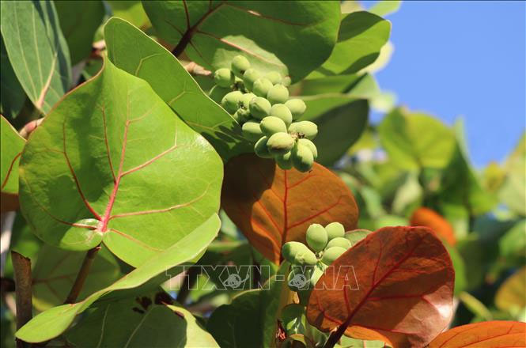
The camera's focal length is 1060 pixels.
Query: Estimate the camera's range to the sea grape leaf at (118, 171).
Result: 662 millimetres.
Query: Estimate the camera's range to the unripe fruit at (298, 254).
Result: 629 millimetres.
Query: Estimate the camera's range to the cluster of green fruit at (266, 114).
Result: 657 millimetres.
